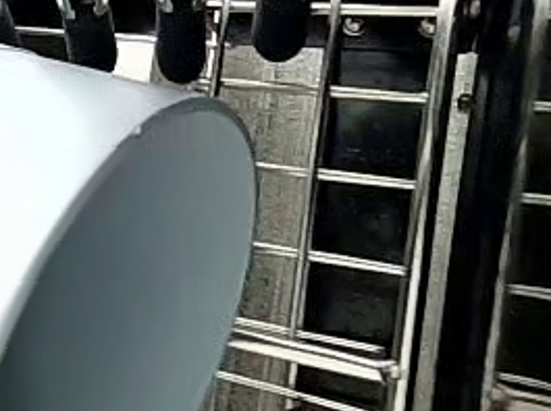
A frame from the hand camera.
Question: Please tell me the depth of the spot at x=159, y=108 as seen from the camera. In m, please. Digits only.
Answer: 0.109

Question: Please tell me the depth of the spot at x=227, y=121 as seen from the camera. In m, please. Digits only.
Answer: 0.143

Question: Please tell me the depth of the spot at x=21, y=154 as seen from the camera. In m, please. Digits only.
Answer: 0.092

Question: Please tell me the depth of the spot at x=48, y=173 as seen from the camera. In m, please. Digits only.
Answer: 0.091

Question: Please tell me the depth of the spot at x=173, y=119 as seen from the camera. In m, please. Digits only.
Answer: 0.129

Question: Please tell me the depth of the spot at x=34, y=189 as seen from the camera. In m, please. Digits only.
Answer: 0.089

